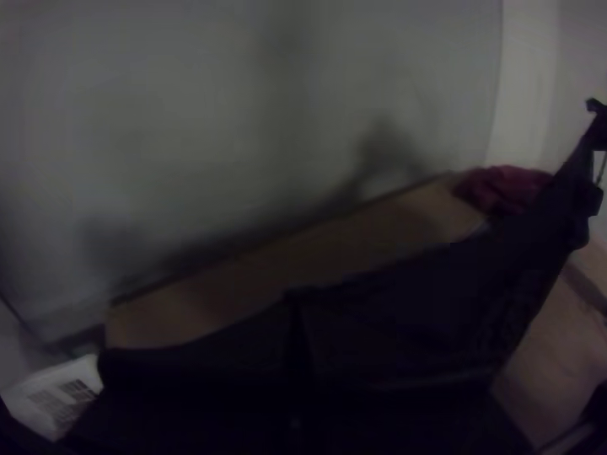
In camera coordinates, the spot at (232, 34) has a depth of 467 mm.
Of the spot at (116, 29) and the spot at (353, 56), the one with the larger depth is the spot at (353, 56).
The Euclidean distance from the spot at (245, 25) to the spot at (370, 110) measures 394 mm.
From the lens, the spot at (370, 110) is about 718 mm away.
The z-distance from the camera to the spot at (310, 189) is 767 mm.
